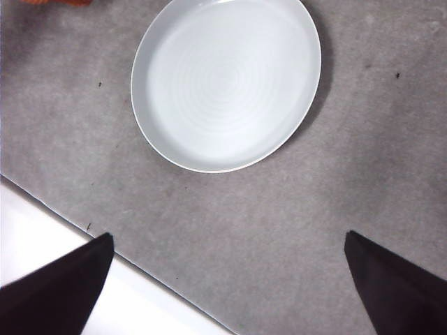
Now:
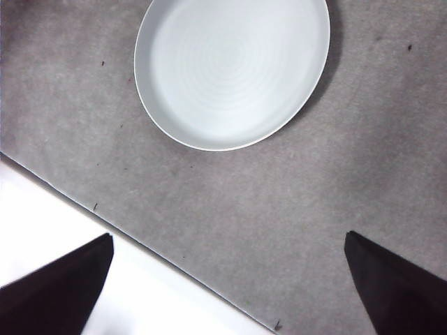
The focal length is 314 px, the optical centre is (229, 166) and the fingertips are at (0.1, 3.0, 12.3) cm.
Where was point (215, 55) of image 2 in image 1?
[210, 78]
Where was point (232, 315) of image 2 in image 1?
out of view
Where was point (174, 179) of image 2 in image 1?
[169, 199]
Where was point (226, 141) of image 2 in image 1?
[221, 163]
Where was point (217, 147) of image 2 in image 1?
[211, 169]
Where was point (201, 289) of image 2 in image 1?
[194, 312]
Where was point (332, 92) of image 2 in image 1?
[324, 117]
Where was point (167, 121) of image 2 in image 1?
[163, 143]
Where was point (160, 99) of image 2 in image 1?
[156, 121]
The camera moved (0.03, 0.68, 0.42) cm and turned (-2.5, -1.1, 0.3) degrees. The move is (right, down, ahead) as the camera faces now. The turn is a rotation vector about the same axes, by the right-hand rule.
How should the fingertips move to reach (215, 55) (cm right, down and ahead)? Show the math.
Same point in image 1: (210, 78)
Lens distortion: small
With the camera's turn undone = (210, 78) rotated by (2.5, 1.1, -0.3) degrees = (215, 63)
Parallax in y = 63 − 55 = 8 px, too small to triangulate
Depth by eye ≈ 30.0 cm
Right of the camera = (x − centre x) × depth ÷ focal length = (215 − 229) × 30.0 ÷ 314 = -1.3 cm
Down from the camera = (y − centre y) × depth ÷ focal length = (55 − 166) × 30.0 ÷ 314 = -10.6 cm
From the fingertips = (right, down, depth) − fingertips = (-1.3, -10.6, 30.0) − (0.1, 3.0, 12.3) = (-1.4, -13.6, 17.7) cm
Between the fingers? no
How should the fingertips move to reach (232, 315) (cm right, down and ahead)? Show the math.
Same point in image 1: out of view, so can't triangulate
Depth by eye ≈ 28.0 cm
Right of the camera = (x − centre x) × depth ÷ focal length = (232 − 229) × 28.0 ÷ 314 = 0.3 cm
Down from the camera = (y − centre y) × depth ÷ focal length = (315 − 166) × 28.0 ÷ 314 = 13.3 cm
From the fingertips = (right, down, depth) − fingertips = (0.3, 13.3, 28.0) − (0.1, 3.0, 12.3) = (0.2, 10.3, 15.7) cm
Between the fingers? no
